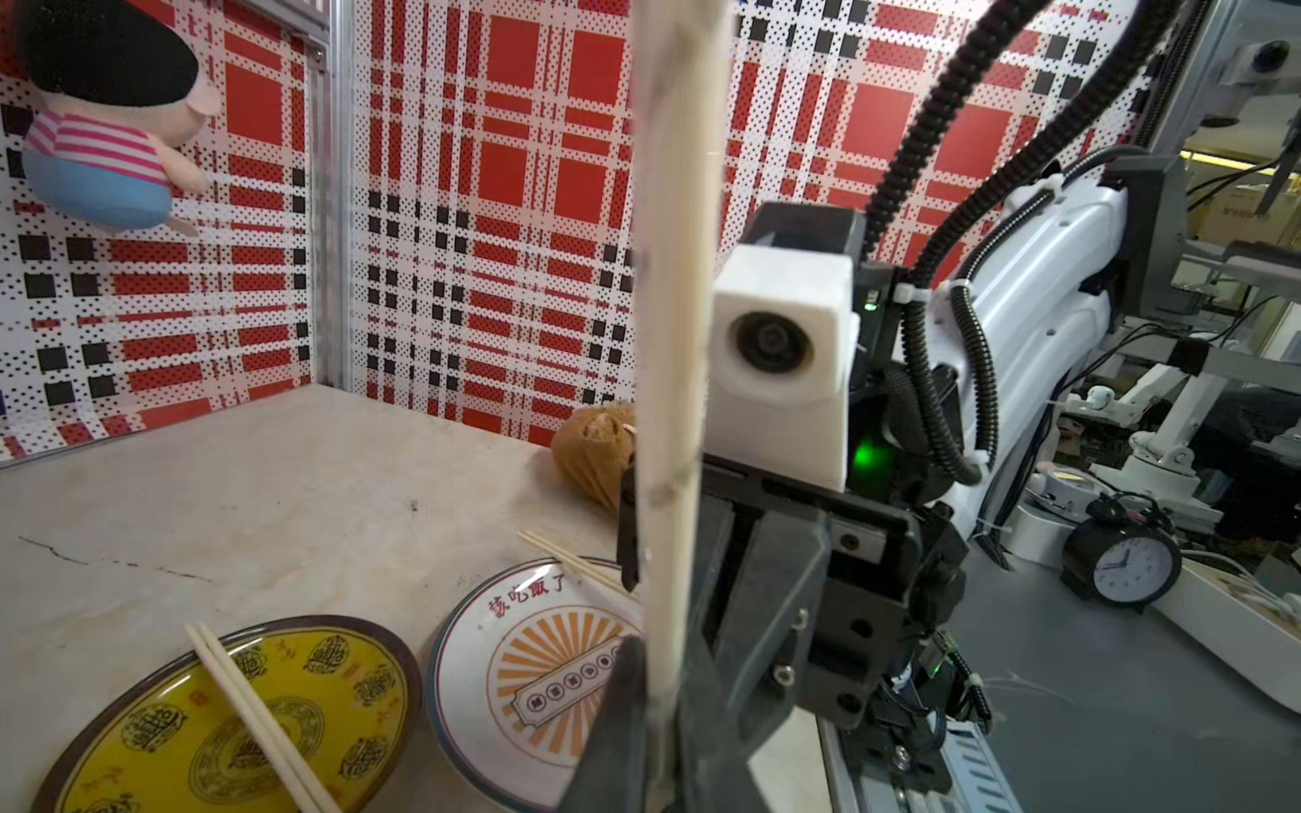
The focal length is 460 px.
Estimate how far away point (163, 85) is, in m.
0.388
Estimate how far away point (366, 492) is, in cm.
46.9
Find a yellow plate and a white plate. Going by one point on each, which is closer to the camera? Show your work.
Yellow plate: pixel (169, 752), depth ~ 23.4 cm
White plate: pixel (526, 648), depth ~ 33.4 cm
Comparison: 23.4 < 33.4
Answer: yellow plate
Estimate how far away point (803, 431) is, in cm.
13.4
